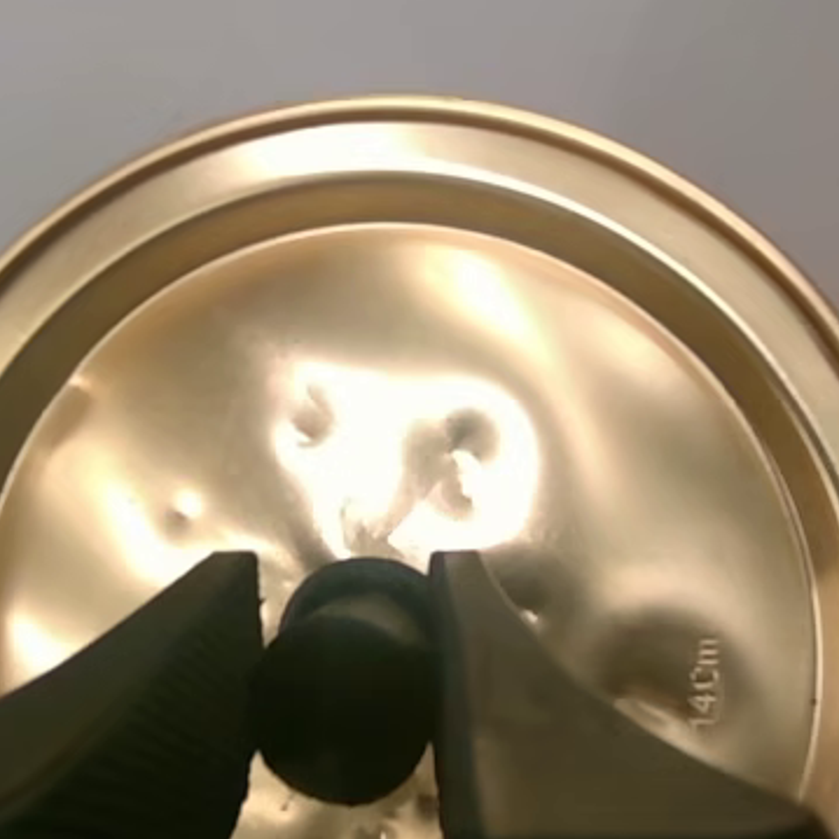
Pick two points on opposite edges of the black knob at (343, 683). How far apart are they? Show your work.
True size ≈ 3.0 cm
Endpoints: (343, 562), (343, 802)
Size in the image = 802 - 562 = 240 px
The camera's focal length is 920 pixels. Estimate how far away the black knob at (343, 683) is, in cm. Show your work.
Depth = focal length × true size / size in the image = 920 × 3.0 / 240 = 11.5 cm
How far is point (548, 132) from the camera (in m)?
0.13
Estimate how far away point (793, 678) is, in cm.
13.5
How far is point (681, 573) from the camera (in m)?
0.14
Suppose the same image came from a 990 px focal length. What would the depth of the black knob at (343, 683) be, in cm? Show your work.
Depth = focal length × true size / size in the image = 990 × 3.0 / 240 = 12.4 cm
